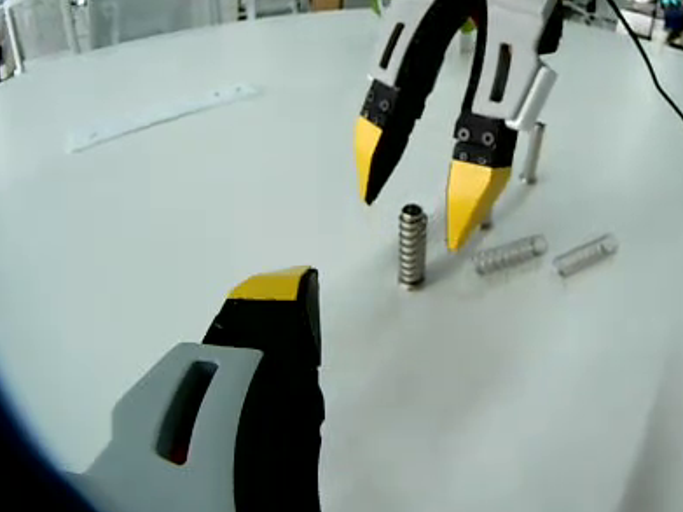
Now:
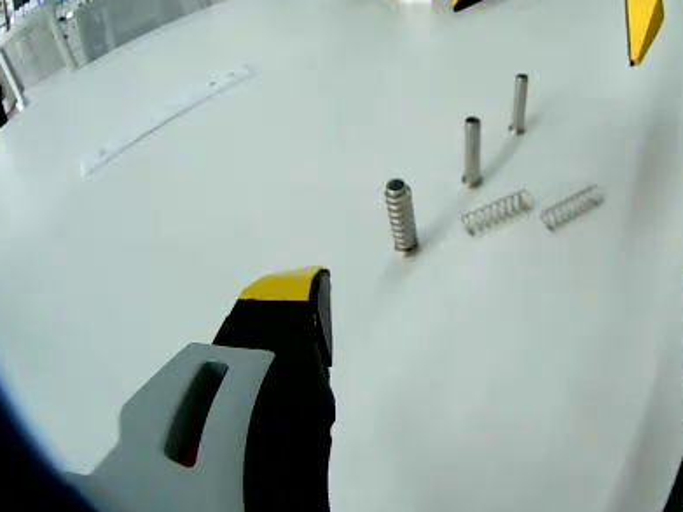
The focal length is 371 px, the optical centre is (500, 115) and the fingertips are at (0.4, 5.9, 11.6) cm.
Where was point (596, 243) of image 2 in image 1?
[606, 290]
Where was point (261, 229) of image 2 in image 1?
[253, 242]
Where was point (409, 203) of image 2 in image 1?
[423, 232]
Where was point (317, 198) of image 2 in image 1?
[317, 220]
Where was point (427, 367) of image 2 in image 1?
[430, 404]
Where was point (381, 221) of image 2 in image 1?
[390, 247]
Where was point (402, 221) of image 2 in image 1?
[414, 250]
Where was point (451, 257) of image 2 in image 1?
[459, 296]
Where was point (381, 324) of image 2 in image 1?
[381, 355]
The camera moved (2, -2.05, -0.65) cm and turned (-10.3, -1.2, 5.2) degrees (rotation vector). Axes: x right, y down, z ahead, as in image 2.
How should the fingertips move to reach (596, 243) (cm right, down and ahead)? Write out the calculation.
Same point in image 1: (606, 290)
Lens distortion: too large to triangulate
Estimated depth ≈ 24.5 cm
Right of the camera ≈ 6.8 cm
Down from the camera ≈ 9.0 cm
From the fingertips = (right, down, depth) − fingertips = (6.8, 9.0, 24.5) − (0.4, 5.9, 11.6) = (6.4, 3.1, 12.9) cm
If I closed now, would that point be between the fingertips? no
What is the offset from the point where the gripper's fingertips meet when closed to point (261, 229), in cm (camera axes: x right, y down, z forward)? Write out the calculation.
Same point in image 1: (253, 242)
Lens distortion: too large to triangulate
Estimated depth ≈ 22.4 cm
Right of the camera ≈ -17.7 cm
Down from the camera ≈ 8.5 cm
From the fingertips = (right, down, depth) − fingertips = (-17.7, 8.5, 22.4) − (0.4, 5.9, 11.6) = (-18.1, 2.6, 10.8) cm
If I closed now, would that point be between the fingertips? no
